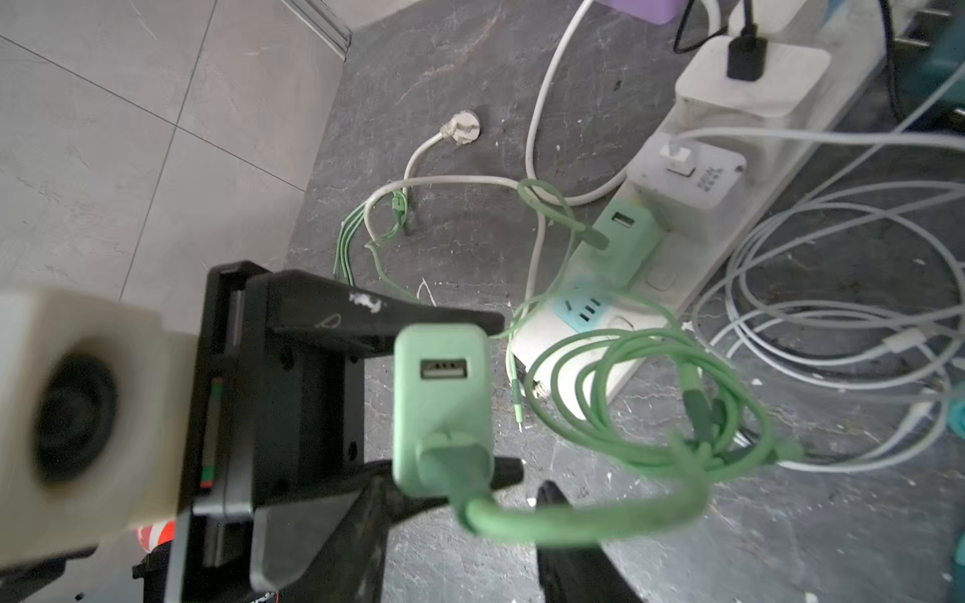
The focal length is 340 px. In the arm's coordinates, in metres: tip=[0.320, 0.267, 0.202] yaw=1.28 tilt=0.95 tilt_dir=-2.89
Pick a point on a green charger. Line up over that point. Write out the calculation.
Green charger: pixel (441, 397)
Where the gripper would land: (457, 494)
Offset right in the image ≈ 0.005 m (measured in the arm's xy plane; from this camera angle, the point appears left of the landing spot)
Offset up in the image ≈ 0.024 m
Image right, in the arm's axes = (cos(yaw), sin(yaw)) = (cos(1.28), sin(1.28)) = (0.287, 0.958)
Image up, in the arm's axes = (-sin(yaw), cos(yaw)) = (-0.958, 0.287)
Move = offset right × image right + offset up × image up = 0.005 × (0.287, 0.958) + 0.024 × (-0.958, 0.287) = (-0.022, 0.012) m
New position = tip + move = (0.320, 0.267) + (-0.022, 0.012) = (0.298, 0.279) m
Distance to move = √((-0.022)² + 0.012²) = 0.025 m
Lined up already (within 0.02 m)? 0.025 ≥ 0.02, so no
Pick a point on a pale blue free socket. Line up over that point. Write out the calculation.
Pale blue free socket: pixel (584, 310)
Where the gripper would land: (457, 494)
Offset right in the image ≈ 0.000 m
Offset up in the image ≈ 0.086 m
Image right, in the arm's axes = (cos(yaw), sin(yaw)) = (cos(1.28), sin(1.28)) = (0.287, 0.958)
Image up, in the arm's axes = (-sin(yaw), cos(yaw)) = (-0.958, 0.287)
Move = offset right × image right + offset up × image up = 0.000 × (0.287, 0.958) + 0.086 × (-0.958, 0.287) = (-0.082, 0.025) m
New position = tip + move = (0.320, 0.267) + (-0.082, 0.025) = (0.238, 0.292) m
Distance to move = √((-0.082)² + 0.025²) = 0.086 m
Lined up already (within 0.02 m)? 0.086 ≥ 0.02, so no
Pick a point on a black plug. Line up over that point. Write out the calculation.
Black plug: pixel (744, 57)
Where the gripper would land: (457, 494)
Offset right in the image ≈ 0.101 m
Offset up in the image ≈ 0.164 m
Image right, in the arm's axes = (cos(yaw), sin(yaw)) = (cos(1.28), sin(1.28)) = (0.287, 0.958)
Image up, in the arm's axes = (-sin(yaw), cos(yaw)) = (-0.958, 0.287)
Move = offset right × image right + offset up × image up = 0.101 × (0.287, 0.958) + 0.164 × (-0.958, 0.287) = (-0.128, 0.144) m
New position = tip + move = (0.320, 0.267) + (-0.128, 0.144) = (0.192, 0.411) m
Distance to move = √((-0.128)² + 0.144²) = 0.193 m
Lined up already (within 0.02 m)? 0.193 ≥ 0.02, so no
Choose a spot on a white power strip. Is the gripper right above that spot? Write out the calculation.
White power strip: pixel (679, 282)
Where the gripper would land: (457, 494)
Offset right in the image ≈ 0.060 m
Offset up in the image ≈ 0.093 m
Image right, in the arm's axes = (cos(yaw), sin(yaw)) = (cos(1.28), sin(1.28)) = (0.287, 0.958)
Image up, in the arm's axes = (-sin(yaw), cos(yaw)) = (-0.958, 0.287)
Move = offset right × image right + offset up × image up = 0.060 × (0.287, 0.958) + 0.093 × (-0.958, 0.287) = (-0.072, 0.084) m
New position = tip + move = (0.320, 0.267) + (-0.072, 0.084) = (0.248, 0.351) m
Distance to move = √((-0.072)² + 0.084²) = 0.111 m
Lined up (within 0.02 m)? 0.111 ≥ 0.02, so no
